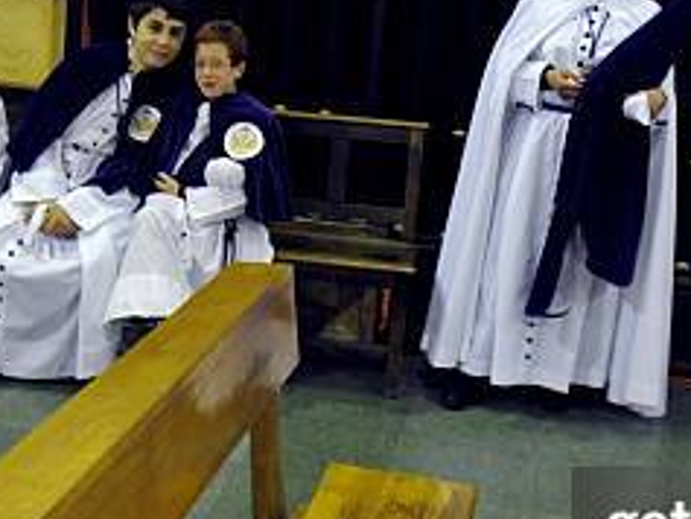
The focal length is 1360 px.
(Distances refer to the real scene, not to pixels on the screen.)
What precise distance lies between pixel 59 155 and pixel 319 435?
5.11ft

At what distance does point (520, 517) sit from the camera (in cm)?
382

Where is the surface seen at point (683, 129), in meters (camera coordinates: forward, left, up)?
(5.68, -1.42, 0.54)

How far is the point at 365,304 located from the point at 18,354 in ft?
4.78

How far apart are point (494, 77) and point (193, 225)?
1.19 m

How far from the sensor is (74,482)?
5.14ft

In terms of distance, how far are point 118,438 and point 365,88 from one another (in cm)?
426

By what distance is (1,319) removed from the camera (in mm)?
4756

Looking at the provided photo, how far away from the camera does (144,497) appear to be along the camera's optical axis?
184 centimetres

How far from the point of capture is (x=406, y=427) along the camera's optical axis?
4.59 metres

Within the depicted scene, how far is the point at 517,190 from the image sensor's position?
15.8 feet

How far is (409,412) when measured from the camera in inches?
187

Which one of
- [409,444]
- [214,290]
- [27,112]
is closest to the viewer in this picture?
[214,290]

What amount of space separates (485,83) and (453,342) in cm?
94

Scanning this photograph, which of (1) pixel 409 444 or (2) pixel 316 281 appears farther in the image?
(2) pixel 316 281

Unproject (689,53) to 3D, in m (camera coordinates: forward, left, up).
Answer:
(5.55, -1.41, 0.84)

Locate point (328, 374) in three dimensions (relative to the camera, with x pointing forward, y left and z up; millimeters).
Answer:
(5139, 66, -438)

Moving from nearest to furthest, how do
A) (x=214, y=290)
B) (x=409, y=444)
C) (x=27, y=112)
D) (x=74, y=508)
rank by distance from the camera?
(x=74, y=508)
(x=214, y=290)
(x=409, y=444)
(x=27, y=112)

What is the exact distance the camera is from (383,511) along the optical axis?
2.53 meters

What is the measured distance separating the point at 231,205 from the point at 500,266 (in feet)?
3.21

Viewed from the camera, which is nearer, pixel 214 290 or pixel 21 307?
pixel 214 290

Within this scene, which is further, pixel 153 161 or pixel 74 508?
pixel 153 161

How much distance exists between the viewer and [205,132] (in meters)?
4.90
